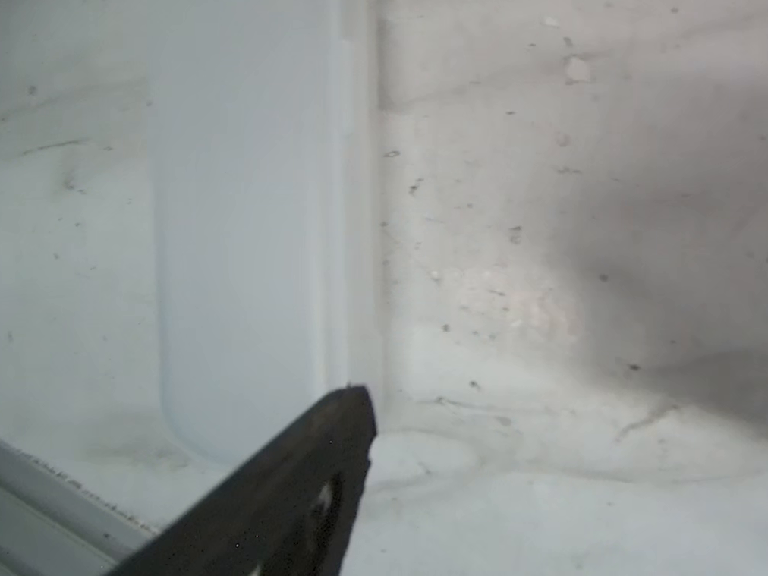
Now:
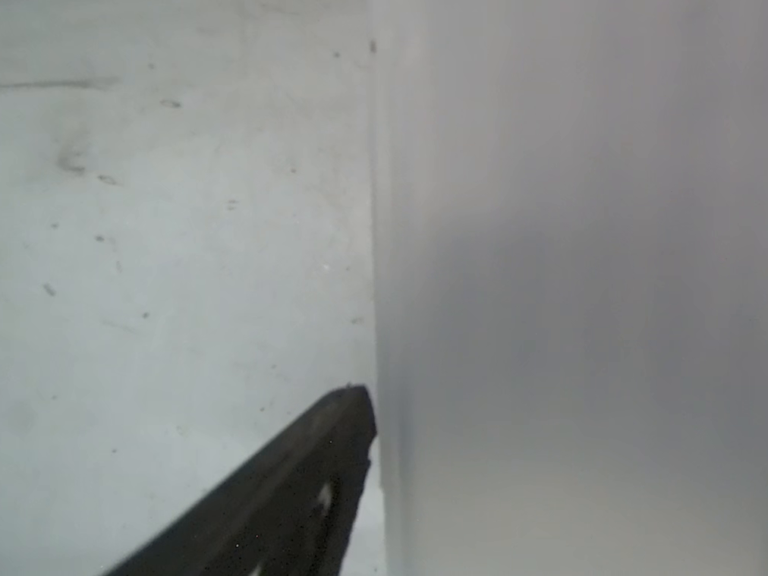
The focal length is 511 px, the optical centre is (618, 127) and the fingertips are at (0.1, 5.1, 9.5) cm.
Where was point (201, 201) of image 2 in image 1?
[118, 200]
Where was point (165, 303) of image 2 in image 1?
[100, 259]
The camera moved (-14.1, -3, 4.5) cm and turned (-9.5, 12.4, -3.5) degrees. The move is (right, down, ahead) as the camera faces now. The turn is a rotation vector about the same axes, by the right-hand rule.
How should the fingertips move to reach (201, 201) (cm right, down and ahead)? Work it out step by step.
Same point in image 1: (118, 200)
Lens distortion: small
Without the rotation = (118, 200) rotated by (9.5, -12.4, 3.5) degrees = (-159, 80)
Disparity in x = -159 − 201 = -360 px
Pixels from centre = -159 − 618 = -777 px
Depth = (focal length × move right − pixels from centre × move ahead) / disparity = (511 × (-14.1) − (-777) × 4.5) / (-360) = (-7205.1 − (-3496.5)) / (-360) = -3708.6 / (-360) = 10.3 cm
Right of the camera = (x − centre x) × depth / focal length = (201 − 618) × 10.3 / 511 = -8.4 cm
Down from the camera = (y − centre y) × depth / focal length = (201 − 127) × 10.3 / 511 = 1.5 cm
Offset = (right, down, depth) − fingertips = (-8.4, 1.5, 10.3) − (0.1, 5.1, 9.5) = (-8.5, -3.6, 0.8) cm
If I closed now, would that point be between the fingertips? no
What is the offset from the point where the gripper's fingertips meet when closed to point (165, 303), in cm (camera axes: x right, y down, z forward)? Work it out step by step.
Same point in image 1: (100, 259)
Lens distortion: small
Without the rotation = (100, 259) rotated by (9.5, -12.4, 3.5) degrees = (-177, 154)
Disparity in x = -177 − 165 = -342 px
Pixels from centre = -177 − 618 = -795 px
Depth = (focal length × move right − pixels from centre × move ahead) / disparity = (511 × (-14.1) − (-795) × 4.5) / (-342) = (-7205.1 − (-3577.5)) / (-342) = -3627.6 / (-342) = 10.6 cm
Right of the camera ≈ -9.4 cm
Down from the camera ≈ 3.4 cm
Offset = (right, down, depth) − fingertips = (-9.4, 3.4, 10.6) − (0.1, 5.1, 9.5) = (-9.5, -1.7, 1.1) cm
If I closed now, would that point be between the fingertips? no
